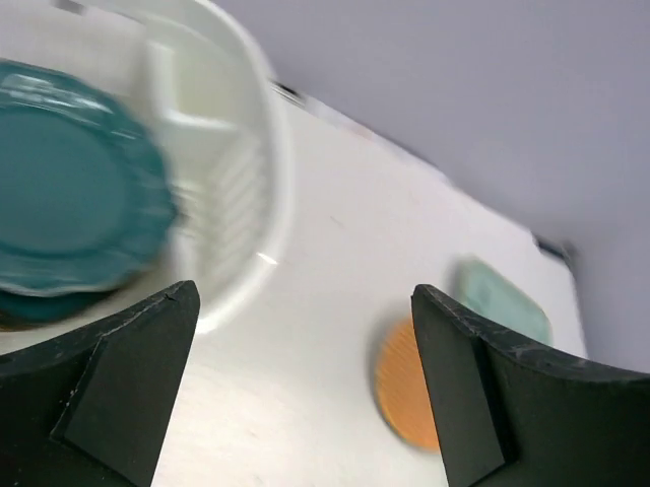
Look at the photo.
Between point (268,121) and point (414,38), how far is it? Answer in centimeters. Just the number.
28.9
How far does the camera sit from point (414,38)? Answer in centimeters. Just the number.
52.7
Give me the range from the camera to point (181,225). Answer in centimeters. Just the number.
43.8
